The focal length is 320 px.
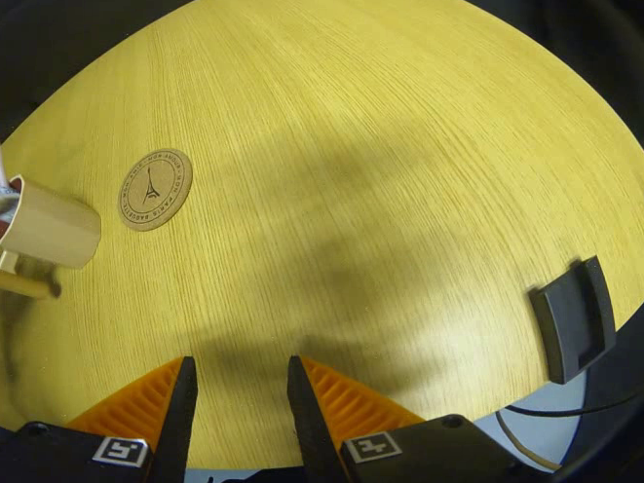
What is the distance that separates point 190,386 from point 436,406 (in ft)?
0.51

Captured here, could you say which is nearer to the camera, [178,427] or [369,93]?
[178,427]

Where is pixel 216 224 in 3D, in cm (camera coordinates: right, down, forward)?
(-8.8, -1.6, 25.1)

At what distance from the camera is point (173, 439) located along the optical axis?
2.89 inches

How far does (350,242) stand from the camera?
221mm

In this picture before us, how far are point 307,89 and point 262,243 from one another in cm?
18.5

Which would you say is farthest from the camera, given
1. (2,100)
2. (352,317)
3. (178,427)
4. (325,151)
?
(2,100)

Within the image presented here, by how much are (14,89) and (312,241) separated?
0.73 metres

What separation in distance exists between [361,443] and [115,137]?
44.6 cm

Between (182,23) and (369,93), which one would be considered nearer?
(369,93)

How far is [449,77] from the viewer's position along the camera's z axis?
245 millimetres

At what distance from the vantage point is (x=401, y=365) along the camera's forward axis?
185 mm

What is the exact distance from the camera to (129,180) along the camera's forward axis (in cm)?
29.6

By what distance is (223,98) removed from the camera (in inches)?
11.89

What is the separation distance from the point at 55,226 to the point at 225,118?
0.22m

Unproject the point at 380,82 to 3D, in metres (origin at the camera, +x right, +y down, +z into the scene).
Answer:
(0.068, -0.168, 0.262)

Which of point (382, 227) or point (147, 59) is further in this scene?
point (147, 59)

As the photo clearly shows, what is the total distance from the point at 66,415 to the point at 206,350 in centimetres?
24.0

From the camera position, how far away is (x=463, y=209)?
0.21 meters

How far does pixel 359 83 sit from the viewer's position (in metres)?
0.27

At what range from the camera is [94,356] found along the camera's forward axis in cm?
23.8

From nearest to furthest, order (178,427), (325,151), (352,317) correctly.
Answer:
(178,427) < (352,317) < (325,151)

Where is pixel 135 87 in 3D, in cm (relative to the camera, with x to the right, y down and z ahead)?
(-26.5, -27.2, 35.7)
